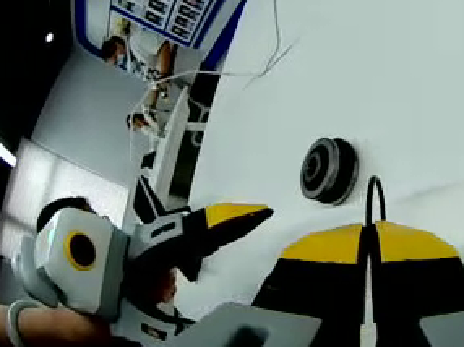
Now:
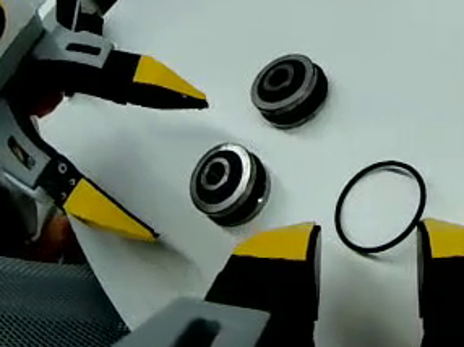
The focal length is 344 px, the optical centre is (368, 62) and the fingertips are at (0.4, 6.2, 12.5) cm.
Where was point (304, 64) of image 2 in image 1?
[324, 144]
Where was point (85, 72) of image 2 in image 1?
[173, 244]
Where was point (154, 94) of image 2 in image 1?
[231, 228]
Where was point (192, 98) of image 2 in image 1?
[258, 212]
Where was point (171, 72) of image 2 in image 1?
[233, 204]
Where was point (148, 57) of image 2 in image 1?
[213, 205]
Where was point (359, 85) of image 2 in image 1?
[379, 135]
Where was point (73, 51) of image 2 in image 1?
[156, 235]
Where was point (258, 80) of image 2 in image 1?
[301, 178]
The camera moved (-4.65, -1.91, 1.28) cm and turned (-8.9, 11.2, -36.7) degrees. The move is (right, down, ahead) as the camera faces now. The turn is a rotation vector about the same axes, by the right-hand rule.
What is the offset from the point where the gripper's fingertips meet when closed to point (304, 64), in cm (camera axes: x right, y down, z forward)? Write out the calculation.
Same point in image 1: (324, 144)
Lens distortion: small
Without the rotation = (324, 144) rotated by (8.9, -11.2, 36.7) degrees = (233, 30)
Disparity in x = 233 - 304 = -71 px
Pixels from centre = 233 - 368 = -135 px
Depth = (focal length * move right - pixels from centre * move ahead) / disparity = (344 * (-4.65) - (-135) * 1.28) / (-71) = (-1599.6 - (-172.8)) / (-71) = -1426.8 / (-71) = 20.1 cm
Right of the camera = (x - centre x) * depth / focal length = (304 - 368) * 20.1 / 344 = -3.7 cm
Down from the camera = (y - centre y) * depth / focal length = (64 - 62) * 20.1 / 344 = 0.1 cm
Offset = (right, down, depth) - fingertips = (-3.7, 0.1, 20.1) - (0.4, 6.2, 12.5) = (-4.1, -6.1, 7.6) cm
Would closing now pinch that exact spot? no
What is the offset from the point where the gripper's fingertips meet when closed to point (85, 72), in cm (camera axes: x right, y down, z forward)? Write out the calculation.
Same point in image 1: (173, 244)
Lens distortion: too large to triangulate
Estimated depth: about 15.1 cm
Right of the camera: about -16.6 cm
Down from the camera: about 0.6 cm
Offset = (right, down, depth) - fingertips = (-16.6, 0.6, 15.1) - (0.4, 6.2, 12.5) = (-17.0, -5.6, 2.6) cm
Would closing now pinch that exact spot? no
